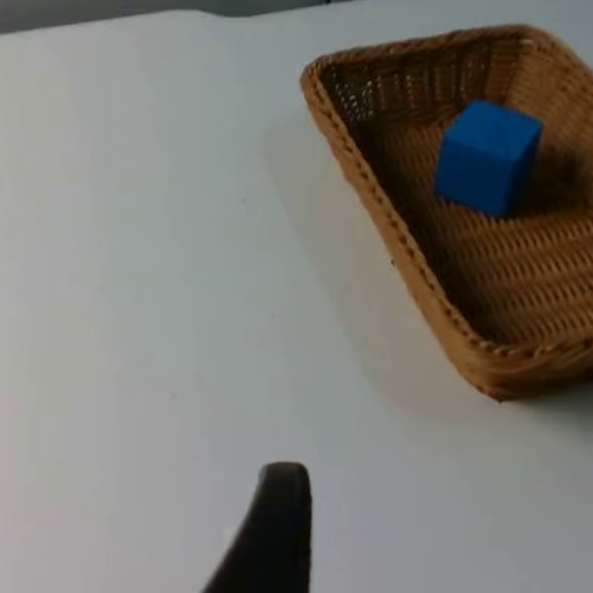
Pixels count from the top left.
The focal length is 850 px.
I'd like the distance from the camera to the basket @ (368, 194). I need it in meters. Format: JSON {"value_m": 0.518}
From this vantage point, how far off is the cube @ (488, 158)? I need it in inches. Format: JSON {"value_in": 21.6}
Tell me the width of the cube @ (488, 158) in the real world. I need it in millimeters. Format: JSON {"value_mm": 62}
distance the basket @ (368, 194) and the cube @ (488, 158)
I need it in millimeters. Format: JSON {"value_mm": 90}
